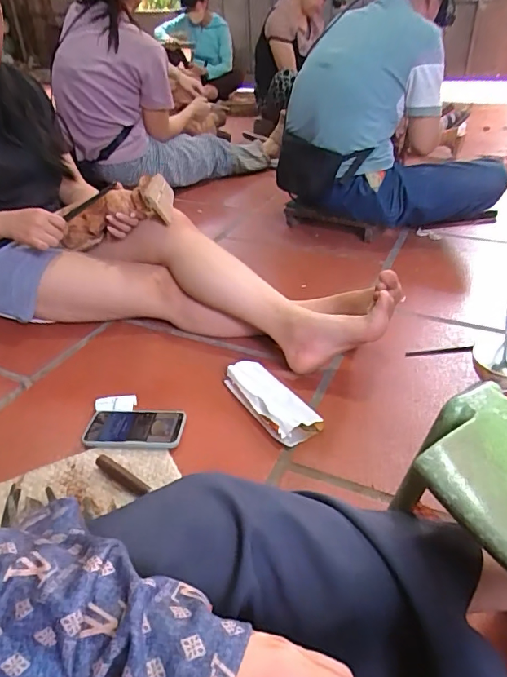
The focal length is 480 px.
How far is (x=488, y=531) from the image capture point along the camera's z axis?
13.22 inches

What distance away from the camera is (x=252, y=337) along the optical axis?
97.6cm

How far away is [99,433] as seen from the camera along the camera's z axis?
0.766 m

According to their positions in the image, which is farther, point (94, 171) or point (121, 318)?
point (94, 171)

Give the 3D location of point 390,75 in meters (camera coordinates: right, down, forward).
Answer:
(0.334, -0.639, 1.159)

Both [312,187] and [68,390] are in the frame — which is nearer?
[68,390]

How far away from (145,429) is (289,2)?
195.7 centimetres

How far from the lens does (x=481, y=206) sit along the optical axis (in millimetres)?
1216

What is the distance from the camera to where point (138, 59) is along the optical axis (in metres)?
1.371

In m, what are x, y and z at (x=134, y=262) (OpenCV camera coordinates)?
(-0.255, -0.164, 1.025)

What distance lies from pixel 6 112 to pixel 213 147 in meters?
0.876

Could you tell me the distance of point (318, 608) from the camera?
382mm

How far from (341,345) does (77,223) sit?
592mm

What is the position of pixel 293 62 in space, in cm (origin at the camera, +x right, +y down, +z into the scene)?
(17.6, -123.0, 212.5)

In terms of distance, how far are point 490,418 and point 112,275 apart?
0.781 metres

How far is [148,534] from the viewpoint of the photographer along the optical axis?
1.200ft

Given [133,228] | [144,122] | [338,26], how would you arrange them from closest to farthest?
1. [133,228]
2. [338,26]
3. [144,122]

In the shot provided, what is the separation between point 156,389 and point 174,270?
26.5 centimetres

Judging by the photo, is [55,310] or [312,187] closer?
[55,310]

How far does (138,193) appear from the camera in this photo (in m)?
0.925

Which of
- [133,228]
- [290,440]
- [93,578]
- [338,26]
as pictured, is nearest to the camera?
[93,578]

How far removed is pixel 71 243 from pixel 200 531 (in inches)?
32.09

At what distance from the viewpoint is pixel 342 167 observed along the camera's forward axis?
1.226 m
